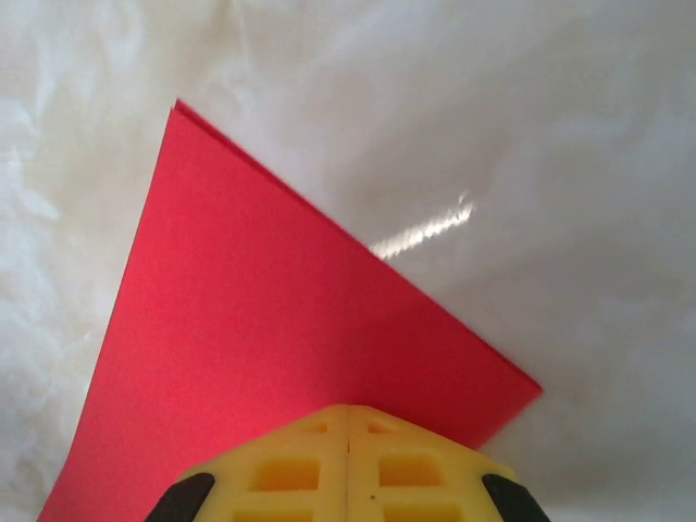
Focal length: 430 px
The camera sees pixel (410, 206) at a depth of 3.0 inches.
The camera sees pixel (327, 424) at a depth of 3.2 inches.
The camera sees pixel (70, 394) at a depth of 5.9 inches.
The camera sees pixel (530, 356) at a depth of 3.0 inches.
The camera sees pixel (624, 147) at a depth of 2.4 inches.
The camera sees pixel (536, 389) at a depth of 3.0 inches.
